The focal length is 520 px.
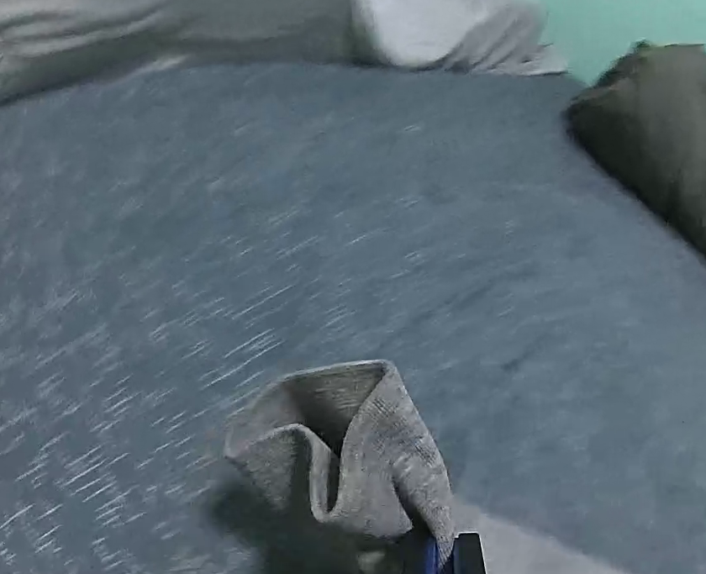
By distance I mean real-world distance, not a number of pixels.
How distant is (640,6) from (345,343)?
40.66 inches

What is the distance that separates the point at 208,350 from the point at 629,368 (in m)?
0.266

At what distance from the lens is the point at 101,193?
0.795 feet

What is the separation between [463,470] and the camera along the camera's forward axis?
0.200 meters

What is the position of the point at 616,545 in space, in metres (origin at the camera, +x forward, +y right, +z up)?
(0.197, 0.123, -0.119)

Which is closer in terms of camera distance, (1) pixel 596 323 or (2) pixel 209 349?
(2) pixel 209 349

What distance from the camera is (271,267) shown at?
0.246 m

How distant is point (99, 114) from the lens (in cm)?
29.2

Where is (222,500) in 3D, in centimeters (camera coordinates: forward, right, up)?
(15.7, -4.5, -6.8)

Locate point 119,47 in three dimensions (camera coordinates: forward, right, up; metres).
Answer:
(0.330, -0.178, 0.186)

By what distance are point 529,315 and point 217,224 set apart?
188 millimetres

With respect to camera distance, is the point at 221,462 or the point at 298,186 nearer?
the point at 221,462

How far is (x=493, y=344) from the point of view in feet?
0.882

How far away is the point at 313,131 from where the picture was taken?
1.198 feet

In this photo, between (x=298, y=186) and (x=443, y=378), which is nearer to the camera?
(x=443, y=378)

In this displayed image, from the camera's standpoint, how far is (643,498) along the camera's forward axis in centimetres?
22.5

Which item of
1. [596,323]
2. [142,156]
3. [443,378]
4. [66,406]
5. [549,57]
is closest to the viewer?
[66,406]

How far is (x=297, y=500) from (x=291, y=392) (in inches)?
1.10

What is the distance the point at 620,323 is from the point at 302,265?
0.239 metres

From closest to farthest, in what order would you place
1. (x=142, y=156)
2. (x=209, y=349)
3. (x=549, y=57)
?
1. (x=209, y=349)
2. (x=142, y=156)
3. (x=549, y=57)

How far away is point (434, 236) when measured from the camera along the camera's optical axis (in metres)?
0.322

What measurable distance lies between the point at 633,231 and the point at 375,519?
487 mm

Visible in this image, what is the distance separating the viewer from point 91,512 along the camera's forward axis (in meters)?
0.137
